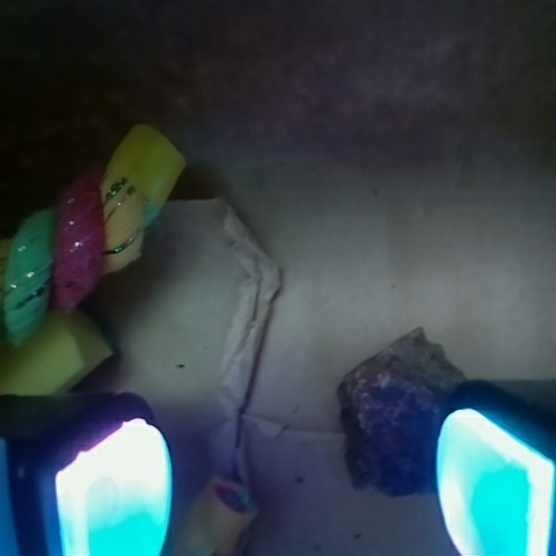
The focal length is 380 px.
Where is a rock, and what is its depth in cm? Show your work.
Location: (394, 394)
Edge pixels: (372, 487), (416, 328)
Apparent size = √((416 - 372)² + (487 - 328)²) = 165 px
Real size ≈ 3.9 cm
Distance from the camera = focal length × real size / apparent size = 380 × 3.9 / 165 = 9.0 cm
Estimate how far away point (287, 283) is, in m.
0.10
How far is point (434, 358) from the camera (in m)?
0.09
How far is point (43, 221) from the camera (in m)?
0.06
